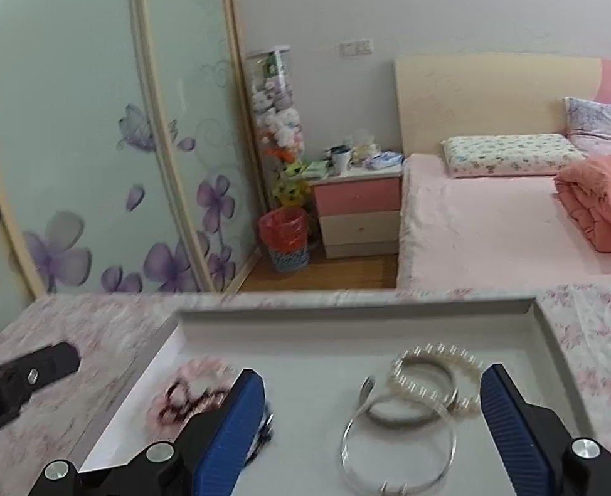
Point to a shallow grey tray, then give the depth in meters. (552,343), 0.22 m
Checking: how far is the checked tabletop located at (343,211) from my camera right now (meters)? I can't find the checked tabletop in this picture.
